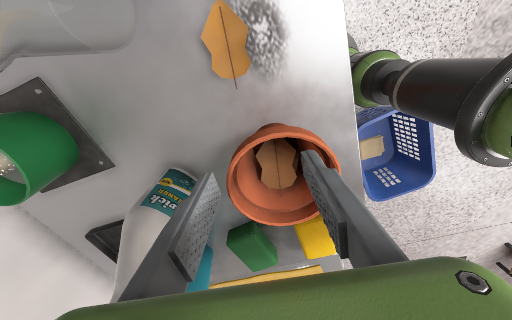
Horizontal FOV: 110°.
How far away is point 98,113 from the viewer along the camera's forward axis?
26.8cm

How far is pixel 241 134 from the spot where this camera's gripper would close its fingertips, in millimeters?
147

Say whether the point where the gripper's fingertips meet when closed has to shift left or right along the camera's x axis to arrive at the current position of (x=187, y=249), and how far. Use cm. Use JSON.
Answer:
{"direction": "left", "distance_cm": 3.5}

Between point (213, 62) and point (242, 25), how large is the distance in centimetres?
5.4

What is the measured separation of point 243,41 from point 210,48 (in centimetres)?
4.1

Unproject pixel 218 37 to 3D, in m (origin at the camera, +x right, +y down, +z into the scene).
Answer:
(-0.045, -0.148, 0.220)

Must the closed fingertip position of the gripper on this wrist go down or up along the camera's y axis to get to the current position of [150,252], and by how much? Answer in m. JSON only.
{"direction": "down", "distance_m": 0.032}

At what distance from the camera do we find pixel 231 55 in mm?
231

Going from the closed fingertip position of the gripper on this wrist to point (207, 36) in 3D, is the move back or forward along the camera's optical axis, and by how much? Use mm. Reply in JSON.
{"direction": "forward", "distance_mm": 70}

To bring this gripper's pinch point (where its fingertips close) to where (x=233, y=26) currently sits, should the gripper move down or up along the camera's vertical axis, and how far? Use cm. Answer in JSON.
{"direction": "up", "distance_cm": 16.5}

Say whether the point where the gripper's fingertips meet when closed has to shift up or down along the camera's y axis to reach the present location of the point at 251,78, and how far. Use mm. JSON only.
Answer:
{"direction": "up", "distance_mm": 118}

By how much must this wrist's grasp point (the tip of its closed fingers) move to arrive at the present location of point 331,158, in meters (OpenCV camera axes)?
(0.074, -0.010, 0.037)

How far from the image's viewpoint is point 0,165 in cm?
24.6

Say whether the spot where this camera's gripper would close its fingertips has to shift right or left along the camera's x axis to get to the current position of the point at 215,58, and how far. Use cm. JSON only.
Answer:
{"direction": "left", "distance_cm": 5.3}

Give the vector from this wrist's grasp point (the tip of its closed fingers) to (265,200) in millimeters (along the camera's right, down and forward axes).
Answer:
(11, 48, 104)

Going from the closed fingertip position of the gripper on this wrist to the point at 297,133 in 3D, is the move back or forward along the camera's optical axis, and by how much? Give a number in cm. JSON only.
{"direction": "forward", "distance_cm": 2.5}

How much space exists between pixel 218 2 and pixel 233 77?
0.079 metres

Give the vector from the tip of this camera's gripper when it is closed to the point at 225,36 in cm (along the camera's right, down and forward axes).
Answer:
(-3.9, -15.8, 7.4)

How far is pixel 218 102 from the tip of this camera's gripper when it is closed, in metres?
0.156

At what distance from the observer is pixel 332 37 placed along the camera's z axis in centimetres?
22.2
